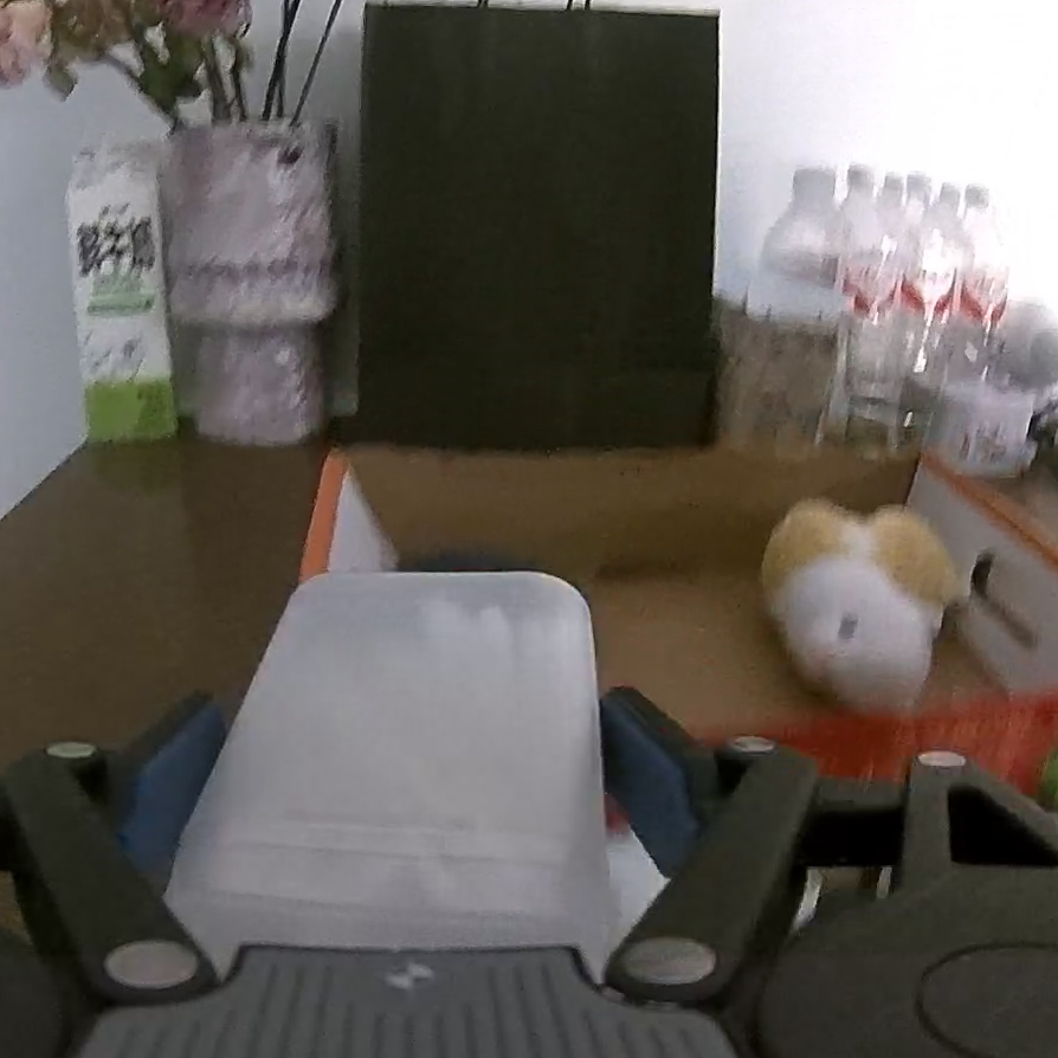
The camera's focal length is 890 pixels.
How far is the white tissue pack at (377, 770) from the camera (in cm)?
13.0
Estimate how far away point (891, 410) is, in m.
0.61
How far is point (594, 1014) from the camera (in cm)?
5.3
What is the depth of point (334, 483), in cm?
41.3
